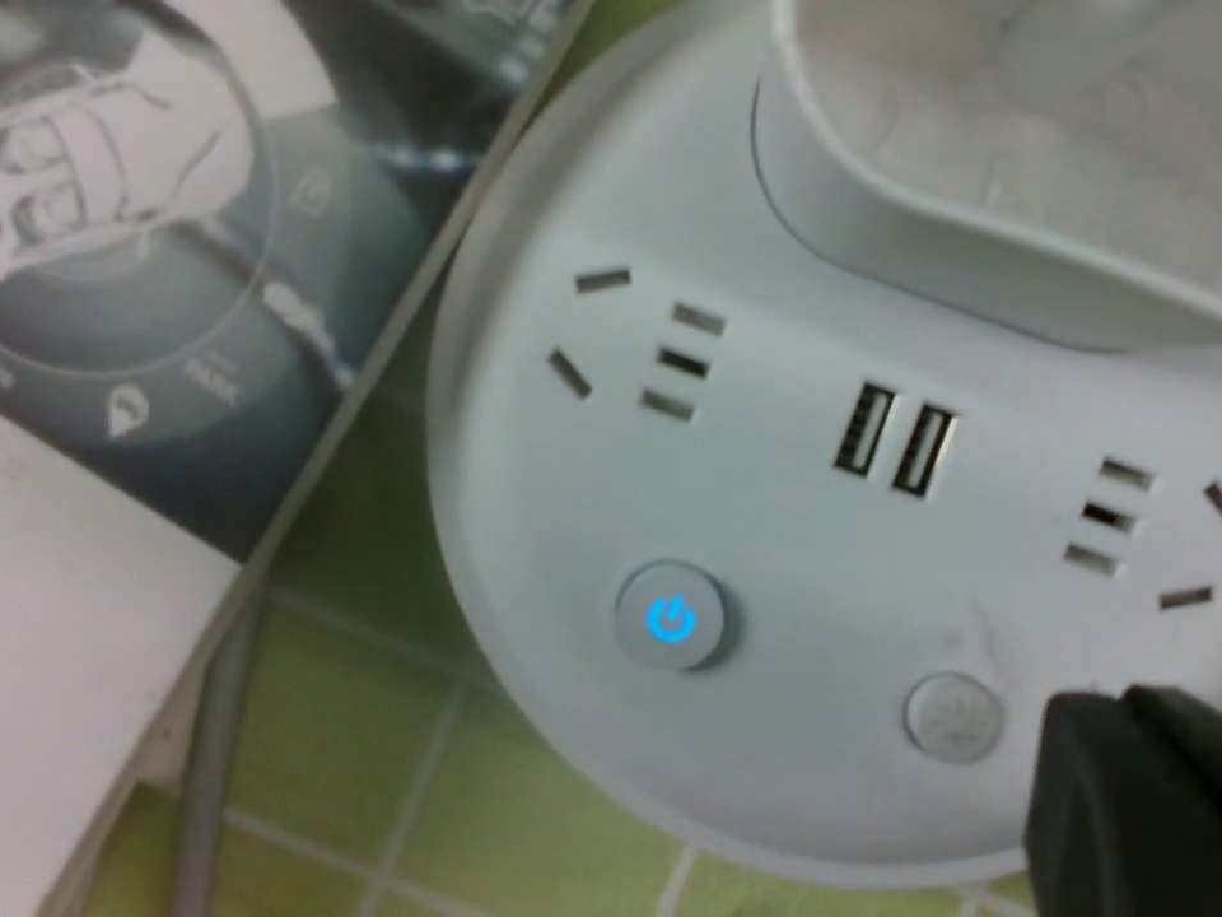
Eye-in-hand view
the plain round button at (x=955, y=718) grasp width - 0.6 inches
